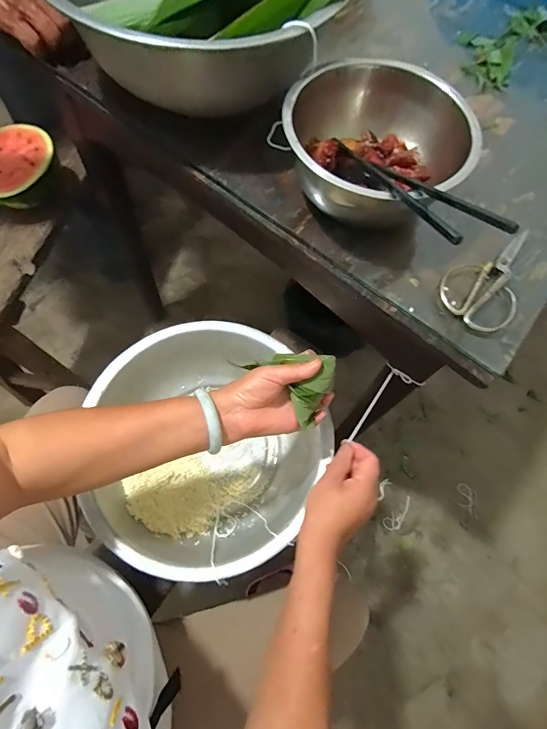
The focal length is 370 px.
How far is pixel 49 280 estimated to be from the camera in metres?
1.25

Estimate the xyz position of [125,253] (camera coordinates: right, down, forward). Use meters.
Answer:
(-0.523, -0.392, 1.298)

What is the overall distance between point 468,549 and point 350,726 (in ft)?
1.78

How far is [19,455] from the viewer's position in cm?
33.5

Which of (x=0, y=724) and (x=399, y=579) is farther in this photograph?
(x=399, y=579)

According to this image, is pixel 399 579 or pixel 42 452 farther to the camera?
pixel 399 579

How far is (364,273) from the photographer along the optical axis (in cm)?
39.4

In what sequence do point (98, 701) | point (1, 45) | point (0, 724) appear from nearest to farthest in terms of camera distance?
point (0, 724) → point (98, 701) → point (1, 45)

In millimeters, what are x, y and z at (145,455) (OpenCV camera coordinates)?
(-131, 94, 376)

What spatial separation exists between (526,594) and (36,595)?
1287mm

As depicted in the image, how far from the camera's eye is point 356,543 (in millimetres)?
1001

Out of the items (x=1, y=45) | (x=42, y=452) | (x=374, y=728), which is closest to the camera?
(x=42, y=452)

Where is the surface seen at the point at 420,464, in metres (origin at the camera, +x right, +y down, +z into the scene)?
(0.451, 0.306, 1.122)

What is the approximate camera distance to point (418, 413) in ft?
3.89

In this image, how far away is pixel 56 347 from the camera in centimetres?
115.8

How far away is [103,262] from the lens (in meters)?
1.29

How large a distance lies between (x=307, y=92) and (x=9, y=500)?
505 millimetres

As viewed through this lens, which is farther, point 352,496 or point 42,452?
point 352,496

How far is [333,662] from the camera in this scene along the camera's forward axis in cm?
54.3

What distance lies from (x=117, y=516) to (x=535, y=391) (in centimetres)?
133.6

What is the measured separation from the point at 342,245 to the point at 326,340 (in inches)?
24.19

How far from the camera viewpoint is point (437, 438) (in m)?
1.16

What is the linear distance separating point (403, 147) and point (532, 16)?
38.9cm
